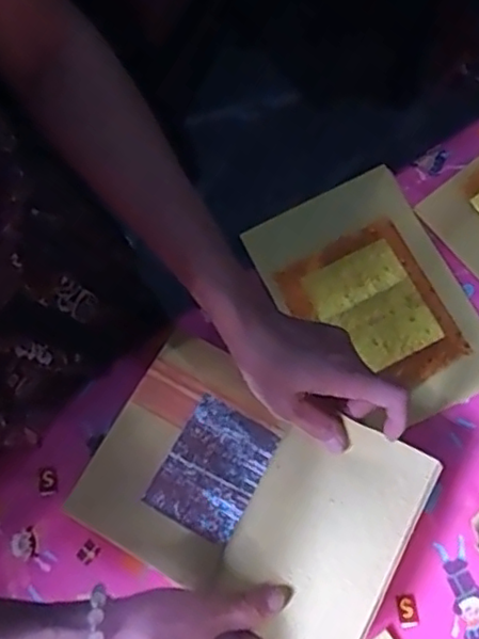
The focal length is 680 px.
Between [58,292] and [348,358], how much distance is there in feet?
0.73

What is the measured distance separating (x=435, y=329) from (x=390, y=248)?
8.7 centimetres

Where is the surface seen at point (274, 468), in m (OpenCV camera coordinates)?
(0.028, 0.108, 0.504)

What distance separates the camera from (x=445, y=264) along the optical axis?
1.982 feet

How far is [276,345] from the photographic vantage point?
1.538 feet

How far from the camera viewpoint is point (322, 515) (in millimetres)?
495

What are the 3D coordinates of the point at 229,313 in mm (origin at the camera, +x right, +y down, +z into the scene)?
(-5, -6, 468)

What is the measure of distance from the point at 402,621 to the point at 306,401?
198 mm

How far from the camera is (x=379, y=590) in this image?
0.48m

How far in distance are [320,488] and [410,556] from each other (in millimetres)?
111

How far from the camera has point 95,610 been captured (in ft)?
1.35

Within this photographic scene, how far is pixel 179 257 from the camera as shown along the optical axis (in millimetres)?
463

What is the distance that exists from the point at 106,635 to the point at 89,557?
175mm

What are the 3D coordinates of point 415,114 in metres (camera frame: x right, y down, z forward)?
(0.406, -0.473, 1.487)

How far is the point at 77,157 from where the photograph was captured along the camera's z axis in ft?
1.46

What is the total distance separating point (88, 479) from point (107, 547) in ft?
0.27

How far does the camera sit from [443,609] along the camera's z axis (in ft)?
1.73

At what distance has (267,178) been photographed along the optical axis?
64.41 inches
